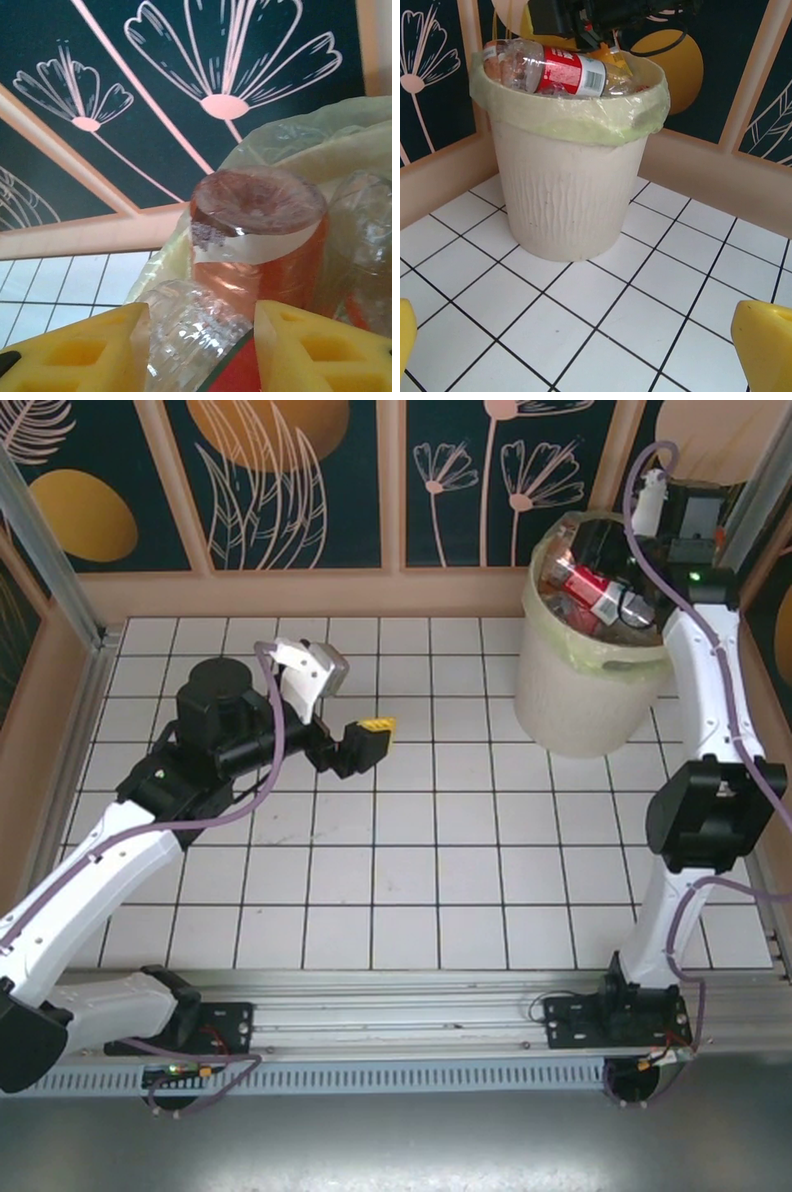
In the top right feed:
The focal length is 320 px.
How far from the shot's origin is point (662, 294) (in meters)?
0.526

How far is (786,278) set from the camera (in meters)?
0.581

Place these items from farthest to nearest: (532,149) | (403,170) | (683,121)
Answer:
1. (683,121)
2. (403,170)
3. (532,149)

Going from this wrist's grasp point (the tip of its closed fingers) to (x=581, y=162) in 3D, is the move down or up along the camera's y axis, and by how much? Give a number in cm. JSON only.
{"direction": "up", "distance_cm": 7.8}

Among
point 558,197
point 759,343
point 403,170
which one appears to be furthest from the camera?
point 403,170

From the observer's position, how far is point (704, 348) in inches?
18.11

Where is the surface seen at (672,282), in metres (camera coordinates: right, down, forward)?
(0.126, 0.145, 0.547)

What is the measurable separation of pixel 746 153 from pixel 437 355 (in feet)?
2.195

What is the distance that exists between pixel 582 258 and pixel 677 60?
45.1 centimetres

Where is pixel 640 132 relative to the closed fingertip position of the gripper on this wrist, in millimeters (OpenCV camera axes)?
(63, -115, 326)

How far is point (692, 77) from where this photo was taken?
2.241ft

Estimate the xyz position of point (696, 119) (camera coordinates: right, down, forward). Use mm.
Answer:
(218, -165, 720)

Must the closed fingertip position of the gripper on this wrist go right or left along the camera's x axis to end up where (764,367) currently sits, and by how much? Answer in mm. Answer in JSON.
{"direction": "right", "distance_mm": 49}

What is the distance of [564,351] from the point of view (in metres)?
0.434

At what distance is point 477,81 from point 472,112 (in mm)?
255

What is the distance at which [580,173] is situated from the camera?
0.430 metres

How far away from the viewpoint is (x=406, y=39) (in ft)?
1.556

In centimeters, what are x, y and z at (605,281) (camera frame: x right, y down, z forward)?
(1.5, 14.1, 53.5)

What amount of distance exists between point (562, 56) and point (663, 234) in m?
0.383

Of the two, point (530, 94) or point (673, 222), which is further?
point (673, 222)

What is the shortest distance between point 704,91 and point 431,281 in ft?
2.069

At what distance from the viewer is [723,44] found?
627mm

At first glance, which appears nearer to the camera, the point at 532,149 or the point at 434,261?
the point at 532,149

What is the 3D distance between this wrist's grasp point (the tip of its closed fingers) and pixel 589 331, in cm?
40.2

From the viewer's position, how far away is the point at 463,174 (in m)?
0.681

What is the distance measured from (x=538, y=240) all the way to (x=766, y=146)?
48.9 cm

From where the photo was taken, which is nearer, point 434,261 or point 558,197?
point 558,197
